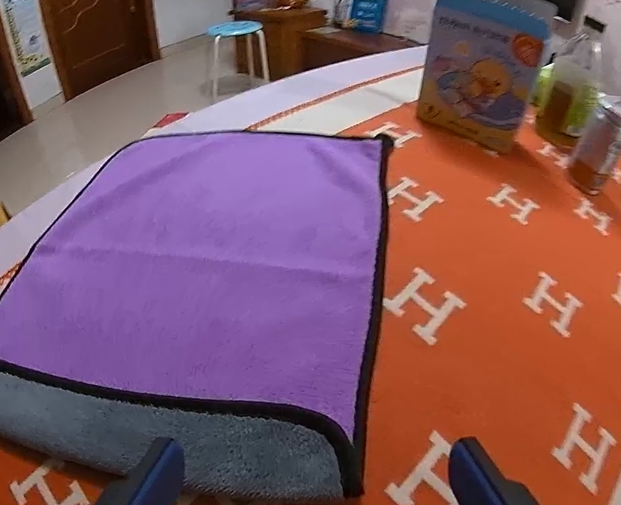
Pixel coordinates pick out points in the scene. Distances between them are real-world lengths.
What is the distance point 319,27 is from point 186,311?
8.330ft

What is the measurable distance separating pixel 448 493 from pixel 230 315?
166mm

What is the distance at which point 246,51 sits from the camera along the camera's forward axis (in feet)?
7.829

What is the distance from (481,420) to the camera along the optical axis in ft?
0.646

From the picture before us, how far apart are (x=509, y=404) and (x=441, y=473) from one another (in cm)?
6.5

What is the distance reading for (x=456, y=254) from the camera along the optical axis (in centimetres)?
29.0

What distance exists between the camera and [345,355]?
22.2 centimetres

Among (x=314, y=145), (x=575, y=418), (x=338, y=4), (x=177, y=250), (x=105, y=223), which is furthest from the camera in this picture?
(x=338, y=4)

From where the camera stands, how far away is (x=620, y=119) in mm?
312

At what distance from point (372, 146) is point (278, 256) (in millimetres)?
172

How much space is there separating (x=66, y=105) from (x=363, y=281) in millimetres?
3209

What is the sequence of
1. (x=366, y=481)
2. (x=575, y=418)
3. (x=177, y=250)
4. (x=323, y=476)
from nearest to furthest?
(x=323, y=476), (x=366, y=481), (x=575, y=418), (x=177, y=250)

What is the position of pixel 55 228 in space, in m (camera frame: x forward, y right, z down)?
(0.299, -0.227, -0.033)

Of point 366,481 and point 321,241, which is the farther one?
point 321,241

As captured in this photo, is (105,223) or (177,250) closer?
(177,250)

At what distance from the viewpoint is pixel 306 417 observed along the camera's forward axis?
0.171 meters

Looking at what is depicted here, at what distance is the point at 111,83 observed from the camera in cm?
267.6

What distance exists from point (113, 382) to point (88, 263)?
0.112 metres

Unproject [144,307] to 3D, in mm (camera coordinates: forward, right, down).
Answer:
(242, -111, 33)

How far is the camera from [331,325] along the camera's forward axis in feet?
0.775

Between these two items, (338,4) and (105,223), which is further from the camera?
(338,4)

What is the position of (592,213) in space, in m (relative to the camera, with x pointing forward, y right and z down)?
(0.354, 0.310, -0.061)

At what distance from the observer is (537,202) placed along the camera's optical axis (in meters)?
0.352
